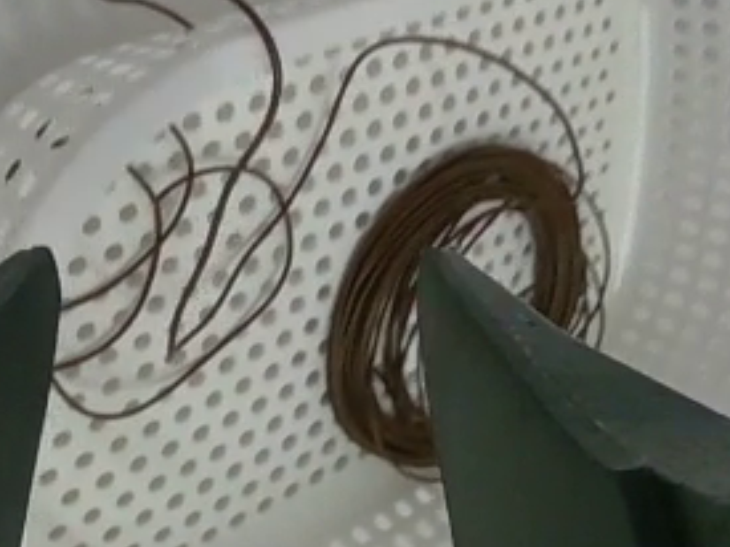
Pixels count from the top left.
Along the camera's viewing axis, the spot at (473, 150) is 15.0 inches out.
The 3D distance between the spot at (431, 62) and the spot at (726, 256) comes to 7.0 inches.
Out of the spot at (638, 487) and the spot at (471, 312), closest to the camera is the spot at (638, 487).
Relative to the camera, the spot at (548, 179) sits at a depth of 16.3 inches.
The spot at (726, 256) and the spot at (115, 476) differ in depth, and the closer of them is the spot at (115, 476).
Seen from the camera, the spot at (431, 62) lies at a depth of 14.1 inches.
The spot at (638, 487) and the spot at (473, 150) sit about 12.4 inches from each other.
